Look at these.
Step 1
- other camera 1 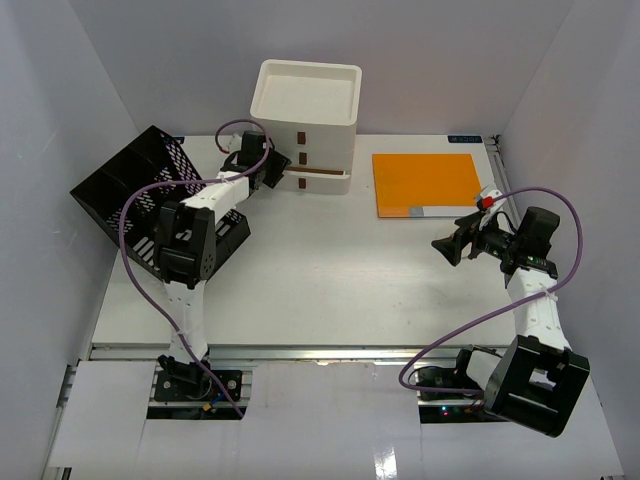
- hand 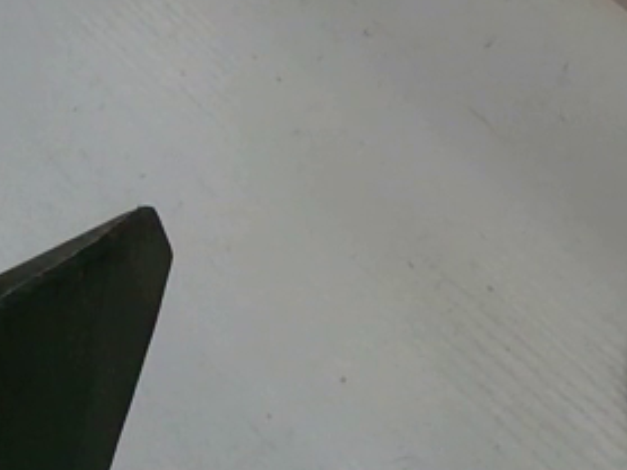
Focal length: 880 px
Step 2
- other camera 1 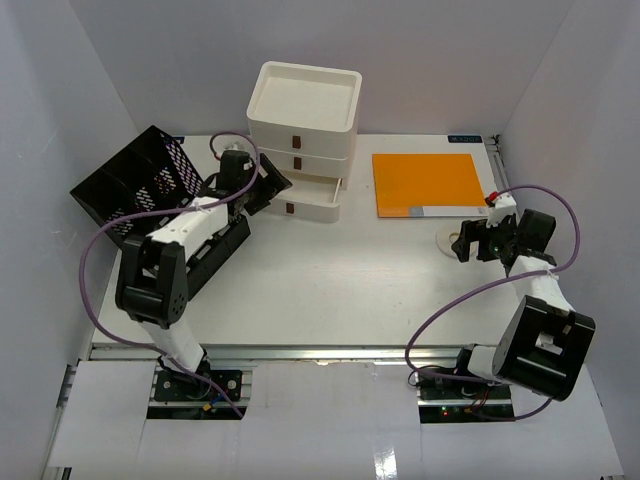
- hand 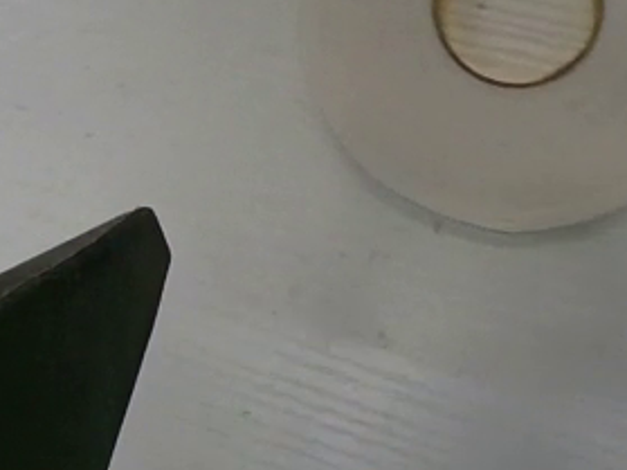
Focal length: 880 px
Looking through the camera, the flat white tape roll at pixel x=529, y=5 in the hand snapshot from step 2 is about 0.212 m away.
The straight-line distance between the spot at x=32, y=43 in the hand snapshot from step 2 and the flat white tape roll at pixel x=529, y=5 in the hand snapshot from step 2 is 0.134 m.
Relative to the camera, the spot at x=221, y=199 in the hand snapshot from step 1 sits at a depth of 0.332 m.
